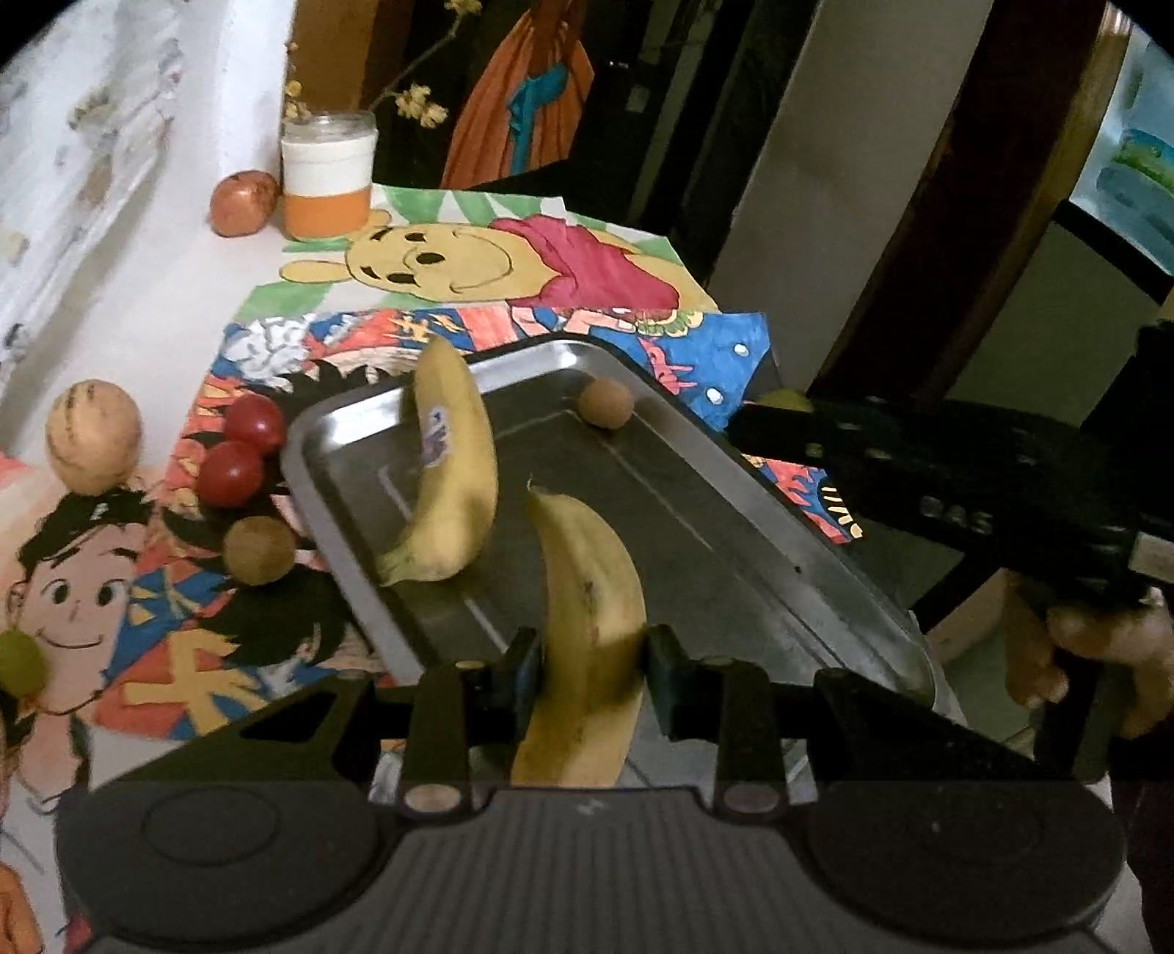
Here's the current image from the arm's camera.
**Question:** in the picture, is the jar down or up relative to the yellow banana?
**Answer:** up

**Question:** To get to the red apple, must the yellow banana move right or left in the picture?
**Answer:** left

**Question:** Imagine someone sliding the red apple over to the small brown round fruit at (604,402). Right or left, in the image?
**Answer:** right

